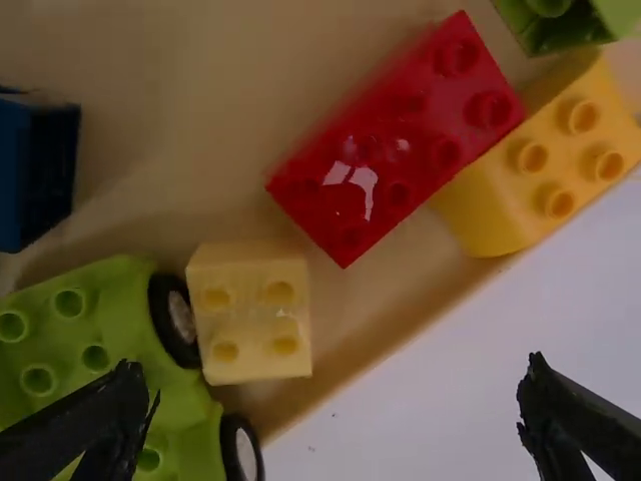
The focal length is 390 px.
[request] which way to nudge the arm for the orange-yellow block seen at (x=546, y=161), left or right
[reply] right
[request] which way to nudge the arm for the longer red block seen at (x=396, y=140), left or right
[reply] right
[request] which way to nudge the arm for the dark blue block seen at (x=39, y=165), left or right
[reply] left
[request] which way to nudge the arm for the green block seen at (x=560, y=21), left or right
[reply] right
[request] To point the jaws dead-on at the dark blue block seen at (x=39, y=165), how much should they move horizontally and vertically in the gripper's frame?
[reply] left: 6.8 cm, up: 4.9 cm
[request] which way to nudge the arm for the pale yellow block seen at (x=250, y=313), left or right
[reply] left
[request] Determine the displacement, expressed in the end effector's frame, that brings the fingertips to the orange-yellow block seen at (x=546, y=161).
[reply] right: 5.7 cm, up: 4.7 cm, forward: 3.2 cm
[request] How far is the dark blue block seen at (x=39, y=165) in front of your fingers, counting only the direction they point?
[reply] 1.9 cm
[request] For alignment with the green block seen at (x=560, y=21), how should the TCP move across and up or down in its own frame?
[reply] right: 6.1 cm, up: 8.1 cm
